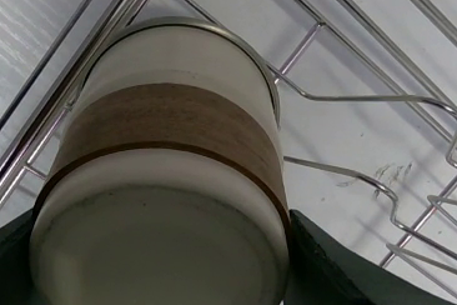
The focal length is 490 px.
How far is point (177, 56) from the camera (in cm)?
14.0
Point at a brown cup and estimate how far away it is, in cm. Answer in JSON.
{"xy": [166, 186], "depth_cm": 10.2}
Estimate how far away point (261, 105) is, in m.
0.145
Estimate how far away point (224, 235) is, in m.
0.109
